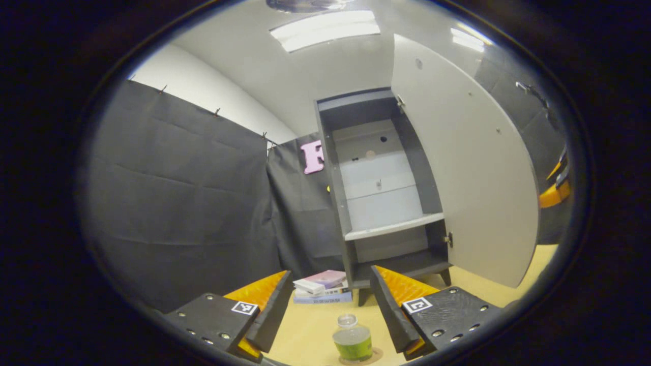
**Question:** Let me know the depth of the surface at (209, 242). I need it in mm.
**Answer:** 680 mm

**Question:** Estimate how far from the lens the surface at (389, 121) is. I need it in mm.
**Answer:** 873 mm

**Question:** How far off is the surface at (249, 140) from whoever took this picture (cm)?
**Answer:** 142 cm

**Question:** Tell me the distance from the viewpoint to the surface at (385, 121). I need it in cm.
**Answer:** 88 cm

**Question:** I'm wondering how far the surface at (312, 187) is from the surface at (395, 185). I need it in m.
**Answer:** 0.69 m

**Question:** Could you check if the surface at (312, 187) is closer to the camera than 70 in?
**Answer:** Yes

